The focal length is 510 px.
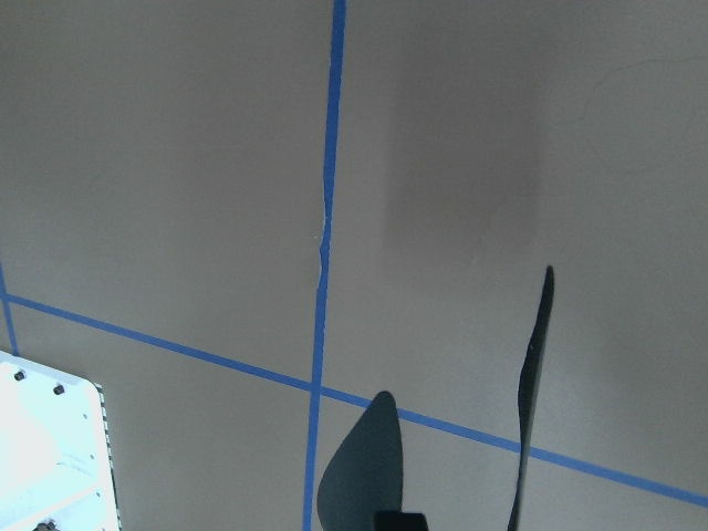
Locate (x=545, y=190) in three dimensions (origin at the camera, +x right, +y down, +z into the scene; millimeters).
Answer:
(134, -51, 356)

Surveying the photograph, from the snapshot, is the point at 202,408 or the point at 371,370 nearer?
the point at 371,370

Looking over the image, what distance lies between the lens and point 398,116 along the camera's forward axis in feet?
1.22

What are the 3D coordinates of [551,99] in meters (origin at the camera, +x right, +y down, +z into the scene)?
(0.130, -0.108, 0.335)

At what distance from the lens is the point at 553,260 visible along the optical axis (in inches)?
14.59

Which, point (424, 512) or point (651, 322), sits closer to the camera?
point (651, 322)

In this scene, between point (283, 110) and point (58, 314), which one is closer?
point (283, 110)

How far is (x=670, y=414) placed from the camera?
1.241ft

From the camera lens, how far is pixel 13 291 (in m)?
0.59

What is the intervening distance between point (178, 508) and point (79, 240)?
0.34 m

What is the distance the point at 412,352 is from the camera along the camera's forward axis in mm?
435

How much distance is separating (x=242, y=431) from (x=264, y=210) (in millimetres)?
247

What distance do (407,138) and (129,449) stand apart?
0.50 m

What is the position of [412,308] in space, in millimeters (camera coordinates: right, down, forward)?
(48, 37, 421)

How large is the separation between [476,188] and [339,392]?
0.23 metres

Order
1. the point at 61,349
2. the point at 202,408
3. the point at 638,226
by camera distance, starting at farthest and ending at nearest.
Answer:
the point at 61,349 → the point at 202,408 → the point at 638,226

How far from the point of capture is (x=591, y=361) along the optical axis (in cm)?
38.5

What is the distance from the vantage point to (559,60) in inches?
12.86

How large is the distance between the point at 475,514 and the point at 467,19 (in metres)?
0.42

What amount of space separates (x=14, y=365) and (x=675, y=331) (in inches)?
27.20

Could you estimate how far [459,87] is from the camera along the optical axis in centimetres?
35.2

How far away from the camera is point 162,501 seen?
0.63 metres

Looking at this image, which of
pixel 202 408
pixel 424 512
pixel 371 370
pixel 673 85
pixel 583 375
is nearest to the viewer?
pixel 673 85
